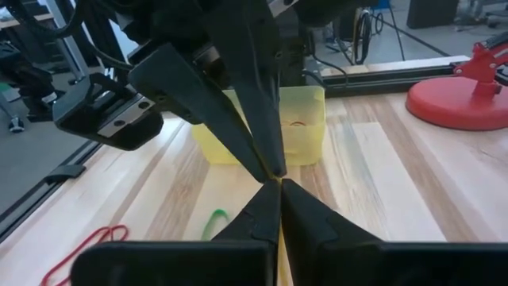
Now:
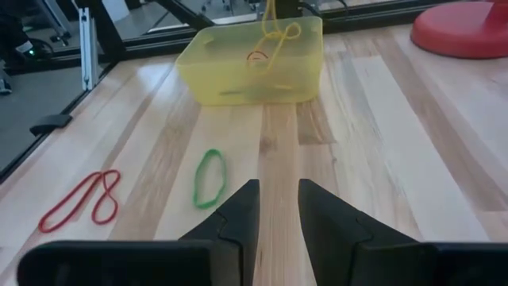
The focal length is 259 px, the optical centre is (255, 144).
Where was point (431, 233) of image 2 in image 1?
out of view
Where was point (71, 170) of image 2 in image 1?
[80, 223]
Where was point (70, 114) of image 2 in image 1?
[84, 165]
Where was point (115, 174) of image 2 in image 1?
[123, 230]
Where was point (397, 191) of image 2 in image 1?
hidden
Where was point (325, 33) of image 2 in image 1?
[327, 99]
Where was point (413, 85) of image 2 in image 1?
[410, 153]
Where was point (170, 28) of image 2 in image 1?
hidden
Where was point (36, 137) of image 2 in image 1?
[49, 185]
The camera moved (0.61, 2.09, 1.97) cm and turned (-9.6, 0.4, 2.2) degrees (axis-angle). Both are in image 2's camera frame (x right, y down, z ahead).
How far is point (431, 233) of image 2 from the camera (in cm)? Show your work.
Same point in image 1: out of view, so can't triangulate
Depth by eye ≈ 19.3 cm
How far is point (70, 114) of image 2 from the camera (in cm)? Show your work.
Same point in image 1: (84, 165)
Lens distortion: small
Without the rotation = (84, 165) rotated by (9.6, -0.4, -2.2) degrees = (82, 128)
Shift in y = 128 − 114 = 14 px
Pixels from centre = 128 − 144 = -16 px
Depth = (focal length × move down − pixels from centre × move ahead) / shift = (259 × 2.09 − (-16) × 1.97) / 14 = (541.31 − (-31.52)) / 14 = 572.83 / 14 = 40.9 cm
